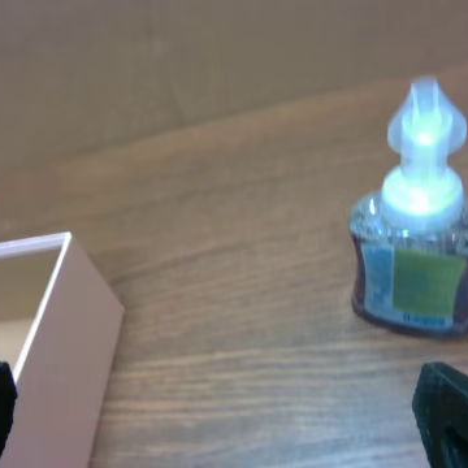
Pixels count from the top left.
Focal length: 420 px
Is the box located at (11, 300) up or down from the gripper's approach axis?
down
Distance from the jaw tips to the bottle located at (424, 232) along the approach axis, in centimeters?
14.2 centimeters
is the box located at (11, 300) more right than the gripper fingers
no
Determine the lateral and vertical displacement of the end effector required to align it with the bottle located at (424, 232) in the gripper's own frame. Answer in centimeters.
11.9 centimeters right, then 2.6 centimeters down
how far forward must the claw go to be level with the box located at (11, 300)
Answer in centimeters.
26.3 centimeters
